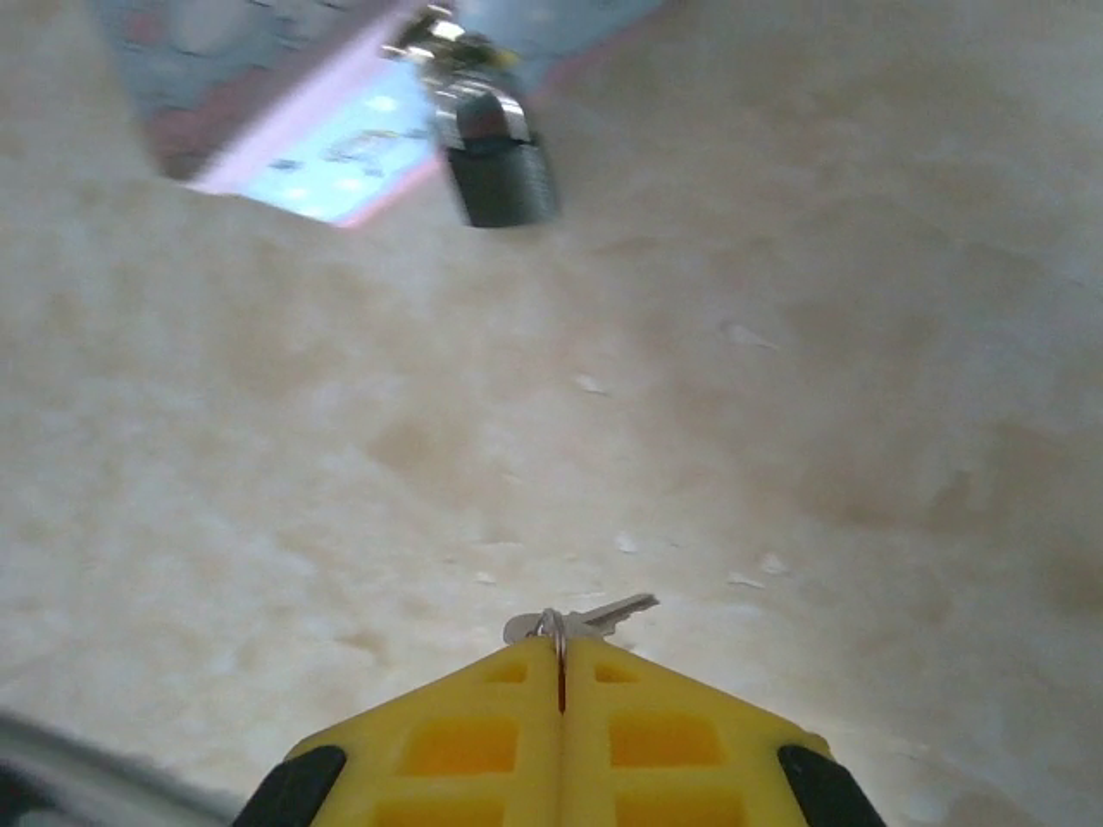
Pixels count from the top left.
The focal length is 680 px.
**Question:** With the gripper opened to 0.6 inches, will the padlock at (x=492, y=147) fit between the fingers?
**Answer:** nope

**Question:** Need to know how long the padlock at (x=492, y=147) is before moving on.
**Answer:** Probably 1.9 inches.

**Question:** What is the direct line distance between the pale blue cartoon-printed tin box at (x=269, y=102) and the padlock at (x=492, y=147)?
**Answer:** Roughly 2.5 inches.

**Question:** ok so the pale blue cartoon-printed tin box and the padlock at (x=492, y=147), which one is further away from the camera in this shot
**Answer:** The padlock is the more distant one.

